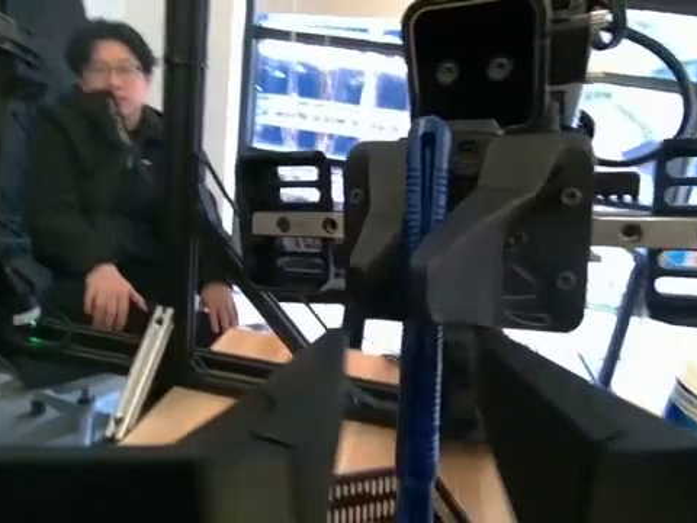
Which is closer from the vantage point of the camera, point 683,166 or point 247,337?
point 683,166

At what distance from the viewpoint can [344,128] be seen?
3.264m

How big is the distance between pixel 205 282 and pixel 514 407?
0.536 metres

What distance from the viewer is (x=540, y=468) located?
7.0 cm

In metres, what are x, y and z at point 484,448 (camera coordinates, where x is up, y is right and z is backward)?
(-0.220, 0.161, -0.548)

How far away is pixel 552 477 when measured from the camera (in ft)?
0.220

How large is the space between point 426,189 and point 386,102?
10.626ft

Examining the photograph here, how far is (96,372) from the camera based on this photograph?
63.2 centimetres

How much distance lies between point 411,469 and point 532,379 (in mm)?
49

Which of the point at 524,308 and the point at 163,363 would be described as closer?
the point at 524,308

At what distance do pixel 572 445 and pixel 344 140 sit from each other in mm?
3327

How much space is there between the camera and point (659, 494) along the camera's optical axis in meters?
0.046

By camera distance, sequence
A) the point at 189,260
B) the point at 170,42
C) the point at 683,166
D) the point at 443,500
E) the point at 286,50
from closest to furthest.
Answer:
1. the point at 683,166
2. the point at 443,500
3. the point at 170,42
4. the point at 189,260
5. the point at 286,50

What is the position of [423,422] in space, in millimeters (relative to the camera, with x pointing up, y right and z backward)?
(-38, 18, -110)

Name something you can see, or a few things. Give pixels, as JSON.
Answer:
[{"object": "razor", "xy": [423, 314]}]

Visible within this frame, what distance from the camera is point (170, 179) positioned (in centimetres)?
53.2

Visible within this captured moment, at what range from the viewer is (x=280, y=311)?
1.874 ft

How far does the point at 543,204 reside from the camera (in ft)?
0.402
